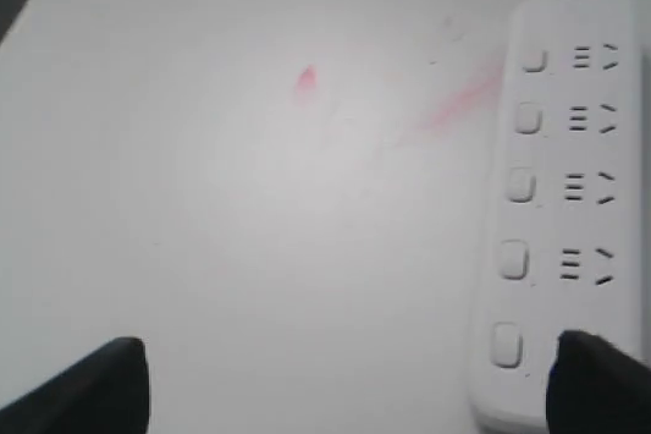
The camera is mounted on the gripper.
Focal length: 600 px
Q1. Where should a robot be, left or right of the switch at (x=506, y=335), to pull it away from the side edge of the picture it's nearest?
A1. left

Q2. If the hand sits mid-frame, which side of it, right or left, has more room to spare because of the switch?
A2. left

